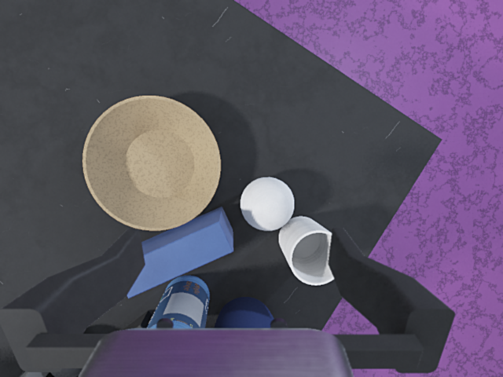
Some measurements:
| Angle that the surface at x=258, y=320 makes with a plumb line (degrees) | 2 |
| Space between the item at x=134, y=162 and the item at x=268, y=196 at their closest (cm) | 3 |
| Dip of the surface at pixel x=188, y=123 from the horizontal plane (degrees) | 46 |
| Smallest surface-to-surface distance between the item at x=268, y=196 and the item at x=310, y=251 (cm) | 1 |
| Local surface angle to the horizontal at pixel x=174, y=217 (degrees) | 49 |
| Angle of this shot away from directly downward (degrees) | 8 |
